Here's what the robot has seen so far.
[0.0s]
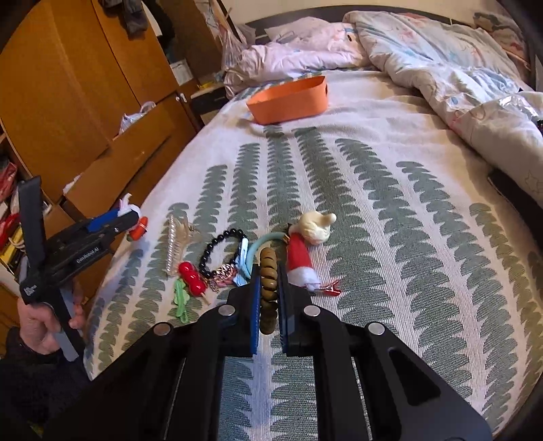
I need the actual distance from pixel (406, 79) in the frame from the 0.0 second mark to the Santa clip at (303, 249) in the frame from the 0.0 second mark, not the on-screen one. 59 cm
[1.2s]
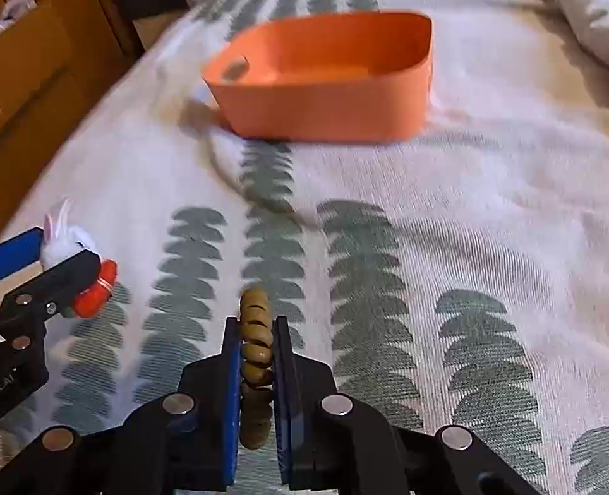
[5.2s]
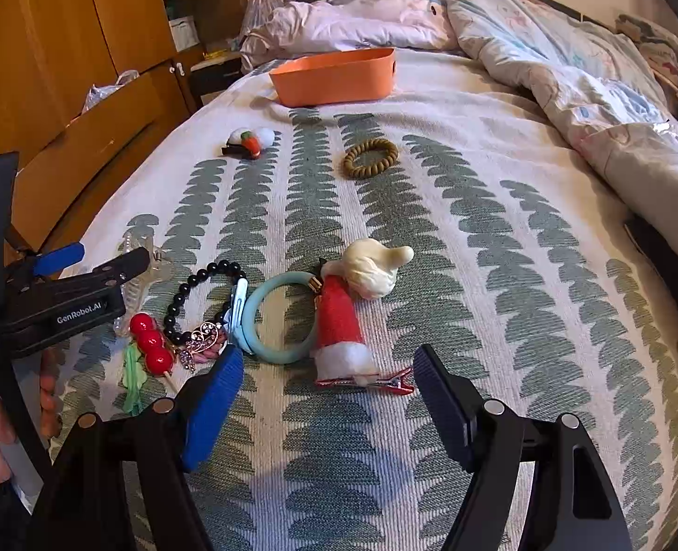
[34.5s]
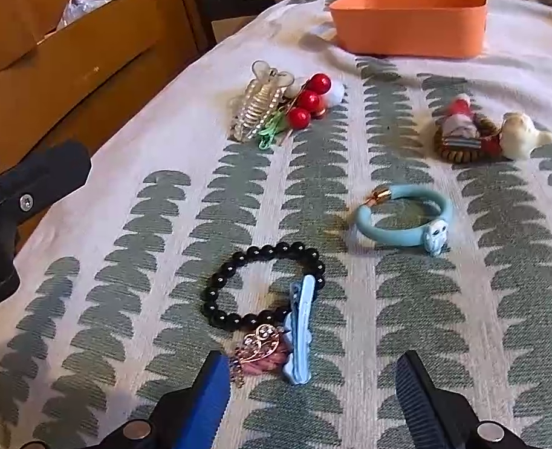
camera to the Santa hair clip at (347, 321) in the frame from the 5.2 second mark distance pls 14 cm
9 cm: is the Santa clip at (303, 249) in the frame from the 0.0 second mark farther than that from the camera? yes
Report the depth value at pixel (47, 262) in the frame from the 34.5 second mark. 27 cm
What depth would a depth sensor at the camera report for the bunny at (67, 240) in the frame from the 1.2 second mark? 16 cm
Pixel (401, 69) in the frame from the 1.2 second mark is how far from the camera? 36 cm
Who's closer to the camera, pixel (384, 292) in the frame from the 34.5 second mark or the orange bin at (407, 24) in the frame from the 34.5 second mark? pixel (384, 292) in the frame from the 34.5 second mark
